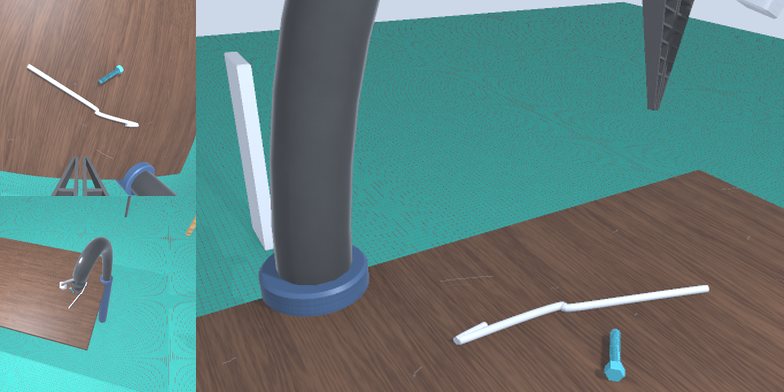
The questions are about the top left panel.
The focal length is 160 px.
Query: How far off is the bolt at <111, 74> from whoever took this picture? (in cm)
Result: 25.9 centimeters
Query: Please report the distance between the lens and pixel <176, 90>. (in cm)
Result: 35.1 centimeters
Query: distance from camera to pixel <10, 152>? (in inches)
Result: 8.4 inches
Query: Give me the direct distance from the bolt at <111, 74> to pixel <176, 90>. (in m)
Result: 0.193 meters
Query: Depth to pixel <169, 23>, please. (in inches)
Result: 12.5 inches
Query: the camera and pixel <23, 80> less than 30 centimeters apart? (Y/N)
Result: Y
